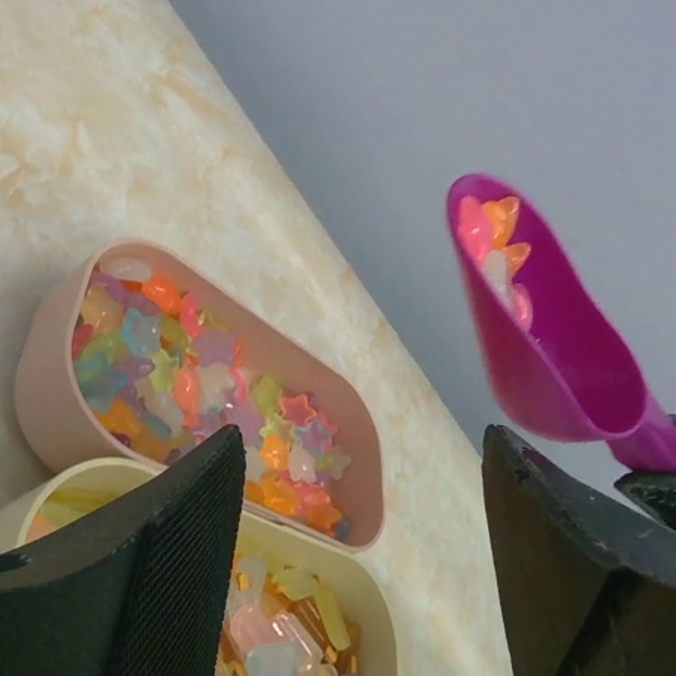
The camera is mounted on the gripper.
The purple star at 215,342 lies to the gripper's left.
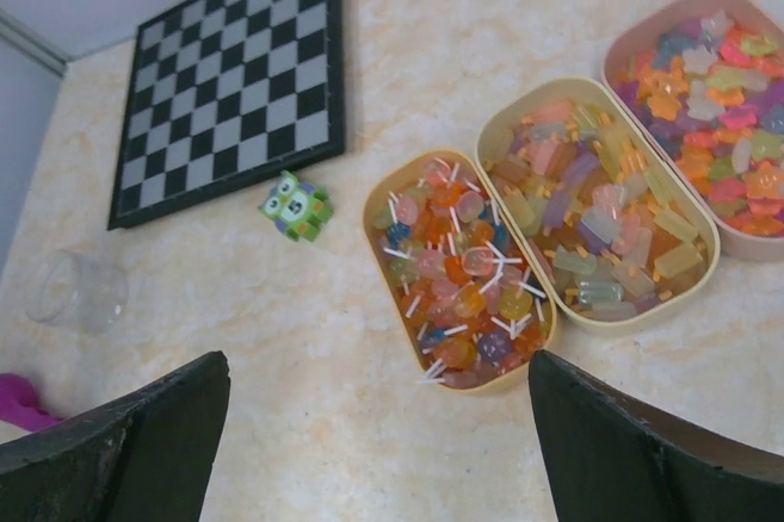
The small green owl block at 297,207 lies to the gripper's left.
